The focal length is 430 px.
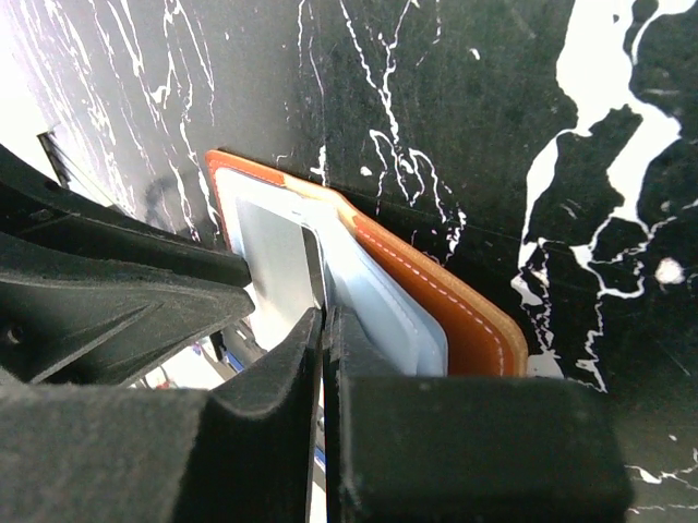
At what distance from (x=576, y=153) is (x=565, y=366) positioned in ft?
0.160

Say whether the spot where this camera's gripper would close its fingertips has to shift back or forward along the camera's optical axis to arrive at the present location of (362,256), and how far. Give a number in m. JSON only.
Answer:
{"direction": "back", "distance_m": 0.026}

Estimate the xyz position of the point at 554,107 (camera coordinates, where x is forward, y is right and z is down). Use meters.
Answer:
(0.073, 0.035, -0.027)

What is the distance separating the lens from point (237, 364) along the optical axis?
0.329 meters

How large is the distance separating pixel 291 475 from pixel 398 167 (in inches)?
2.87

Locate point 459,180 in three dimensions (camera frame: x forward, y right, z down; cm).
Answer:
(9.5, 2.4, -1.9)

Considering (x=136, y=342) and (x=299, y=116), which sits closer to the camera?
(x=299, y=116)

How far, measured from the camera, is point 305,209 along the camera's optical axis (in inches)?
5.41

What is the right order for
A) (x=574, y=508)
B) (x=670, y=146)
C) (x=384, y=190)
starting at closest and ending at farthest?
(x=574, y=508), (x=670, y=146), (x=384, y=190)

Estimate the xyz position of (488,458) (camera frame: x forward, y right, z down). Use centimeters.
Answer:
(3.1, 1.0, 1.4)

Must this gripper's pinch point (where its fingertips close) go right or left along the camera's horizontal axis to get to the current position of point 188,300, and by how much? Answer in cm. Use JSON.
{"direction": "left", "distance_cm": 5.3}

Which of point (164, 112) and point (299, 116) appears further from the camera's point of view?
point (164, 112)

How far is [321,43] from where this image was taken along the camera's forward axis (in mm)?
107

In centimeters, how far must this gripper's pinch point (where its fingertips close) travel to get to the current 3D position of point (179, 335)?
6.4

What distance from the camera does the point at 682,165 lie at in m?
0.063

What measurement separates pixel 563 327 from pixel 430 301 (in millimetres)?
32

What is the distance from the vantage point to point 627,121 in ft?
0.216

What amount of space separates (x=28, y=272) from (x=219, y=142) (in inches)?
3.27

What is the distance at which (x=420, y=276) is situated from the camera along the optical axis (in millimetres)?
110

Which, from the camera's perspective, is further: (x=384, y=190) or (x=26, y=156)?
(x=26, y=156)

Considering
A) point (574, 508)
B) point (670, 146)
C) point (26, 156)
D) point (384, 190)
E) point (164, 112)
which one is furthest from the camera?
point (26, 156)

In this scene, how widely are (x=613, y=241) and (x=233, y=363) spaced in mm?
300

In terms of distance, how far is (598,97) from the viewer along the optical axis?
0.222 feet

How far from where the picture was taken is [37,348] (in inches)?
5.88

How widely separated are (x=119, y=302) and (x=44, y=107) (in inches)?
16.98

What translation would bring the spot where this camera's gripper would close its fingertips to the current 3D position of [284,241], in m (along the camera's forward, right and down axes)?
(0.008, -0.016, -0.026)

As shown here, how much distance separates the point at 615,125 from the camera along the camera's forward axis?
0.067m
